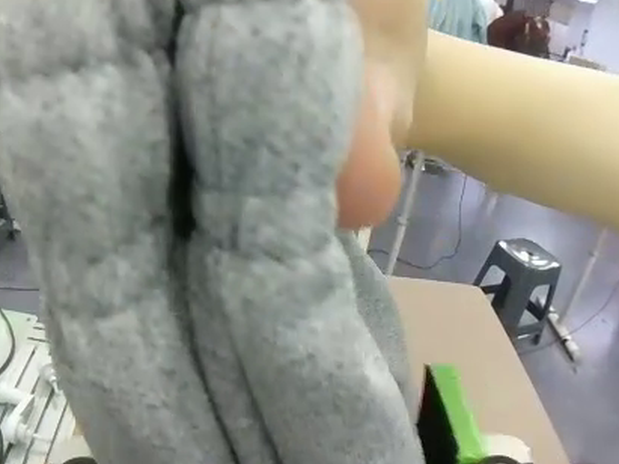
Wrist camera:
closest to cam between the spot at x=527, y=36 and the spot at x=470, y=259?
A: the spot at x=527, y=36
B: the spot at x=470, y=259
B: the spot at x=470, y=259
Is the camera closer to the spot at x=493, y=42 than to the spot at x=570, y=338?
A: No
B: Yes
A: No
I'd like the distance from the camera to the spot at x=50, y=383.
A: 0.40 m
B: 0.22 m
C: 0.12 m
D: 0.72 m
D: 0.72 m
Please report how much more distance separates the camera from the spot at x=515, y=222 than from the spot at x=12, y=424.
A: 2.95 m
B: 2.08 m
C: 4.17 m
A: 2.95 m
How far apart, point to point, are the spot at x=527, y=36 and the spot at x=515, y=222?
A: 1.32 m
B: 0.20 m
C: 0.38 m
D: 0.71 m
A: 1.32 m
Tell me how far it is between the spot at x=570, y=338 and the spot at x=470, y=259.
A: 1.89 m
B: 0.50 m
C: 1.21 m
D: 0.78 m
D: 0.78 m
